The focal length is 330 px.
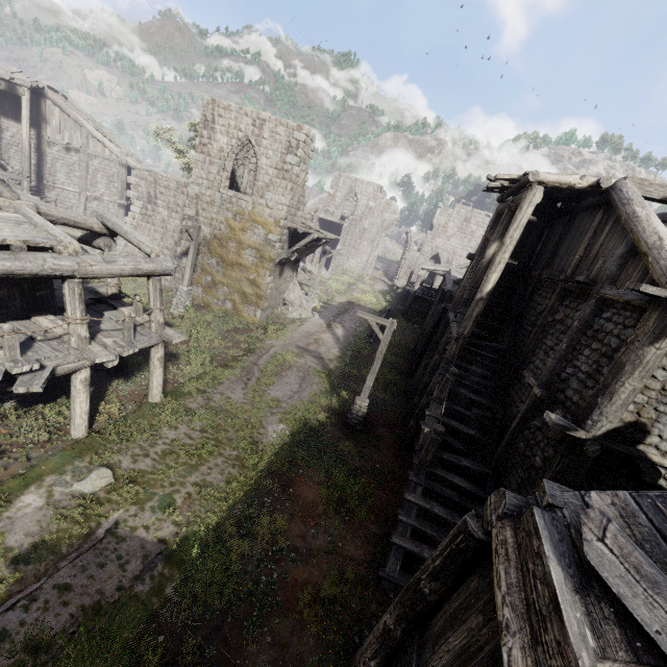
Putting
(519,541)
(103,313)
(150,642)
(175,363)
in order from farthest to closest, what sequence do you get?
1. (175,363)
2. (103,313)
3. (150,642)
4. (519,541)

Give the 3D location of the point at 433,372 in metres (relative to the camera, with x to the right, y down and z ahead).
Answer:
(4.36, 1.71, 14.61)

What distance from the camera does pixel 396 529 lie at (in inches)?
345

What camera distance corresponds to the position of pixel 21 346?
8.09 m

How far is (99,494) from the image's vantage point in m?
7.97

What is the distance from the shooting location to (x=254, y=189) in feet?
61.4

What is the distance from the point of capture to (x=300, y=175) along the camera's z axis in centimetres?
1906

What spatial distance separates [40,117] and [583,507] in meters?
33.6

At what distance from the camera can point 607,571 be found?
2.72 metres

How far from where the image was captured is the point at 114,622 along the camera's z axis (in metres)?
5.91

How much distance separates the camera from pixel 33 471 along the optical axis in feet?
26.5

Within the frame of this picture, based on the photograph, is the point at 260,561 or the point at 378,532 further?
the point at 378,532

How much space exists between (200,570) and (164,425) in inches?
194

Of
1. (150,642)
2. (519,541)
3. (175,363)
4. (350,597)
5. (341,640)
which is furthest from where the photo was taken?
(175,363)

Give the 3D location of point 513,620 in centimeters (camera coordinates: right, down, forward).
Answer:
(157, 251, 291)

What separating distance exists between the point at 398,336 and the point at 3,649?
2413 cm

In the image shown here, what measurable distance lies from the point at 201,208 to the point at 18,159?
15.0 metres

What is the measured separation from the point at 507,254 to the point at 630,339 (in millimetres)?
5216

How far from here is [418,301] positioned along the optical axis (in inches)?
1492

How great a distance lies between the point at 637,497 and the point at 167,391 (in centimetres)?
1340

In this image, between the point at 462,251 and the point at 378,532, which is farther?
the point at 462,251

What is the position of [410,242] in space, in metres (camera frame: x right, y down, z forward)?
(9.29, -11.06, 40.44)

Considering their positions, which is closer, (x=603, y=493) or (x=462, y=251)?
(x=603, y=493)
